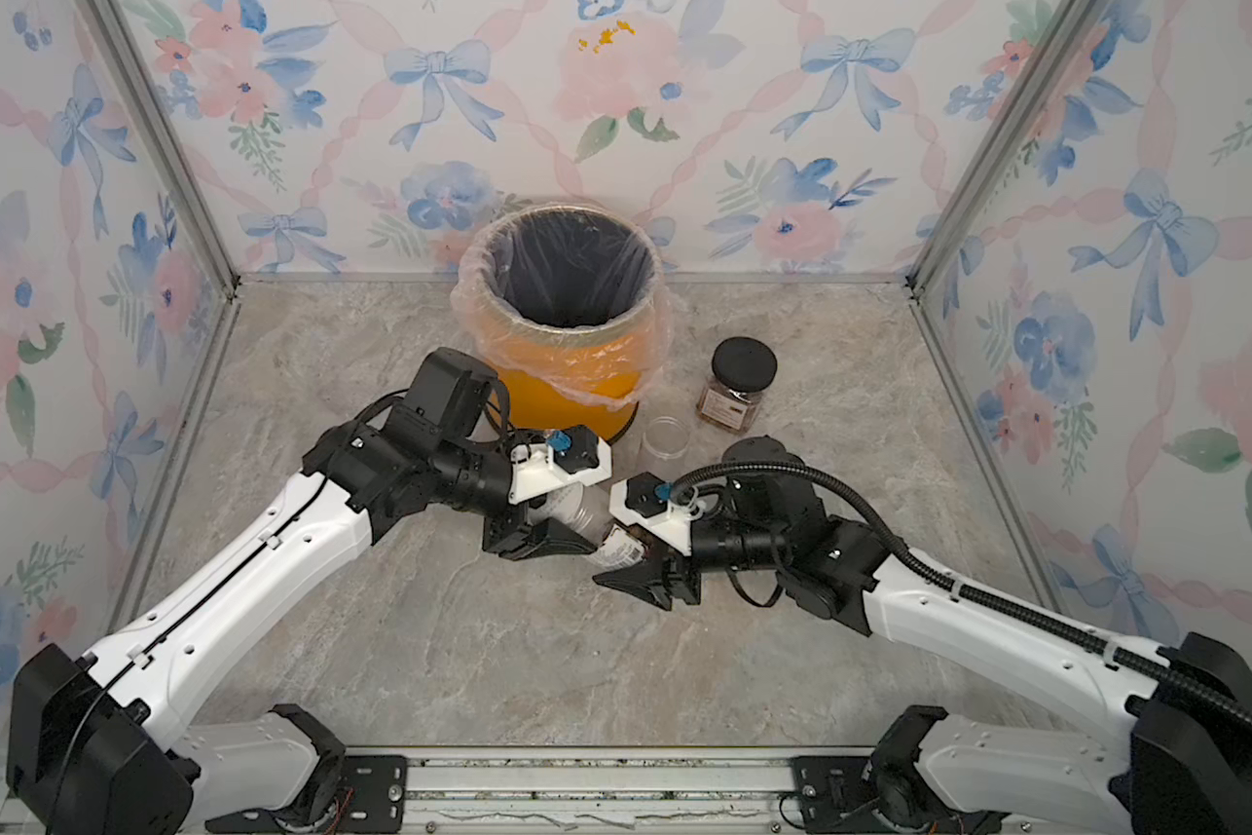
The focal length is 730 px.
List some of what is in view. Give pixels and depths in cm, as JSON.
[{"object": "labelled flower tea jar", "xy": [744, 363], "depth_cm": 99.2}, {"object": "clear plastic bin liner", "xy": [539, 290], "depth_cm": 102.9}, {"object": "aluminium base rail", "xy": [752, 821], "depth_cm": 74.7}]
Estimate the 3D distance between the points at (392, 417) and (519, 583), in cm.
40.2
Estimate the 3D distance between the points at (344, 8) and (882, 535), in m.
0.85
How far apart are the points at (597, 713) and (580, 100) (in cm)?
78.3
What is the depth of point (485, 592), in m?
0.90
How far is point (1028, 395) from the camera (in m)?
1.01
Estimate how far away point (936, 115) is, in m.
1.04
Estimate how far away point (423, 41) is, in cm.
95.4
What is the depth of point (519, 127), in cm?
105.2
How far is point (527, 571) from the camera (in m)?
0.92
